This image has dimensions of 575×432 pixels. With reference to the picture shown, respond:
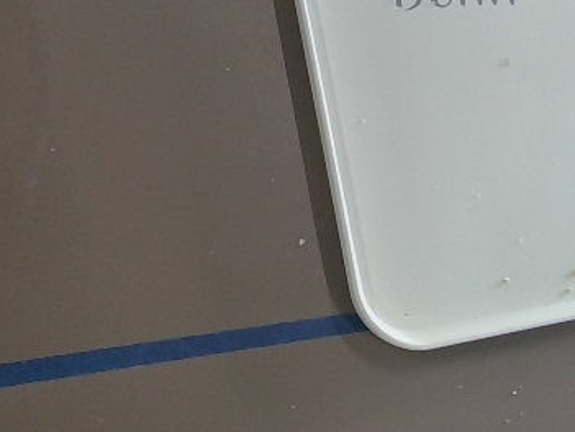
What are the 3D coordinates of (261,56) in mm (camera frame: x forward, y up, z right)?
(381, 79, -13)

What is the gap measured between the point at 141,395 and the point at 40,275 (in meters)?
0.067

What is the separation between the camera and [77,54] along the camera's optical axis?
0.352 metres

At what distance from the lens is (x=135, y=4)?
0.366 m

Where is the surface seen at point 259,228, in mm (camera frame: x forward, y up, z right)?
(362, -6, -13)

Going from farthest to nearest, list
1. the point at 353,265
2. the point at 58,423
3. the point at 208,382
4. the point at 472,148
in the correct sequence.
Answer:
the point at 472,148 → the point at 353,265 → the point at 208,382 → the point at 58,423

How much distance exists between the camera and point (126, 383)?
0.329 meters

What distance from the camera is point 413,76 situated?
405 mm

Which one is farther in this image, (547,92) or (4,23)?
(547,92)

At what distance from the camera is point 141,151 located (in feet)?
1.154

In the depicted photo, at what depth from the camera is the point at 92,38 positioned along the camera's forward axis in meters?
0.356

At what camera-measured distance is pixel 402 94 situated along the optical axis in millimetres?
400

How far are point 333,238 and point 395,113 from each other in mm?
76

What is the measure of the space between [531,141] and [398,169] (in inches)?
3.35

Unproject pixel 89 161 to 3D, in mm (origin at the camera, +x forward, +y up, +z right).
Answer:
(343, 25, -89)

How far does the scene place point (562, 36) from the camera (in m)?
0.442

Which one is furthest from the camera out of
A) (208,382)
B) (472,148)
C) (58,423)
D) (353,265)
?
(472,148)

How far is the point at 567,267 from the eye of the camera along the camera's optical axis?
1.348ft

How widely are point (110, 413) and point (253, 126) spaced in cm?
14.8

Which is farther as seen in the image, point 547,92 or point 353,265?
point 547,92

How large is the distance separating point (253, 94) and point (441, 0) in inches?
4.95

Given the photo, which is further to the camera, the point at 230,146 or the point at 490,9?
the point at 490,9

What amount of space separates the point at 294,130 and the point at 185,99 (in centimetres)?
5.5
